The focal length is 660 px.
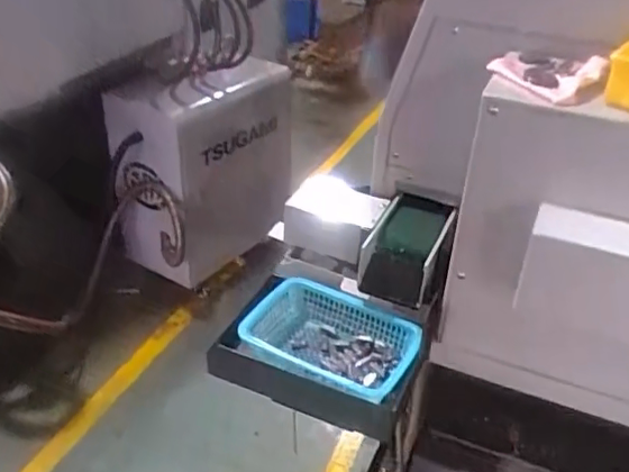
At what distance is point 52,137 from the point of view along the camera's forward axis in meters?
1.90

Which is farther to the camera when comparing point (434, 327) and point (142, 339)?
point (142, 339)

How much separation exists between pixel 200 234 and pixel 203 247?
7.3 cm

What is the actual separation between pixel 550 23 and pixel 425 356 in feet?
1.56

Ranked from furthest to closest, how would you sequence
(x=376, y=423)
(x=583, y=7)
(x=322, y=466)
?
(x=322, y=466)
(x=376, y=423)
(x=583, y=7)

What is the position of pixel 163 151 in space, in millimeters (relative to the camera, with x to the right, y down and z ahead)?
(-406, -228, 1771)

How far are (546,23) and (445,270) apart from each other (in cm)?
32.9

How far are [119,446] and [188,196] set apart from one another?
674 millimetres

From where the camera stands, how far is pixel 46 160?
1938mm

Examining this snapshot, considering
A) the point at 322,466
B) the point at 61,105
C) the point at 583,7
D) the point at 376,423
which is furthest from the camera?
the point at 61,105

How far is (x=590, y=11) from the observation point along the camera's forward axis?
2.332 feet

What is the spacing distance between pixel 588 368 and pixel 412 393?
0.26 meters

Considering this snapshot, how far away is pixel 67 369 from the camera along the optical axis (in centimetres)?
183.8

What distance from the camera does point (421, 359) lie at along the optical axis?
94.8 cm

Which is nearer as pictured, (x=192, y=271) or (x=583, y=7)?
(x=583, y=7)

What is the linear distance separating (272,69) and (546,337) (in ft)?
4.81

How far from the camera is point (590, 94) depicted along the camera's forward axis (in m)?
0.72

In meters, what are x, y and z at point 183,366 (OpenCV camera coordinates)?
(-0.362, 0.362, 1.822)

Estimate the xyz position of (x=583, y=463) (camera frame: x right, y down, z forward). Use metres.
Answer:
(0.382, 0.323, 0.935)

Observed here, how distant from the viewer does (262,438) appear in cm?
163.6

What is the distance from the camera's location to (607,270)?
0.69m

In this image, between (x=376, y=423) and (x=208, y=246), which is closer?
(x=376, y=423)

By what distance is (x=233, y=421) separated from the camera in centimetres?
167.3
